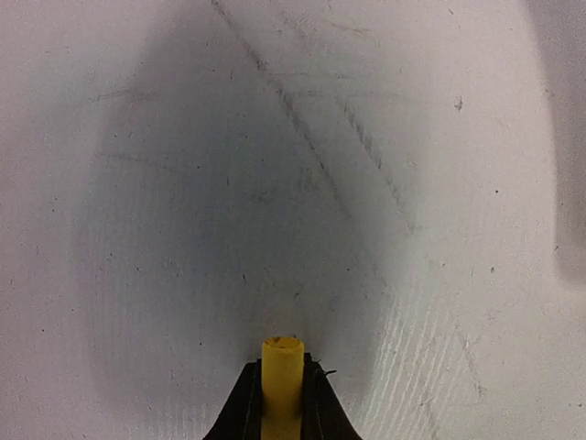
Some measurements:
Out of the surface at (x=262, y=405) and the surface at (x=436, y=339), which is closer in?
The surface at (x=262, y=405)
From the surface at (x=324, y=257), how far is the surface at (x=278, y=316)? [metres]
0.024 m
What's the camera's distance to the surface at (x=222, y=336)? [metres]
0.096 m
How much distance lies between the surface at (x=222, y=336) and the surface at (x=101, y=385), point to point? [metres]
0.056 m
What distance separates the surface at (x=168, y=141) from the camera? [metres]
0.093 m
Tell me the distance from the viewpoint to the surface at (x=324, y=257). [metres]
0.098 m
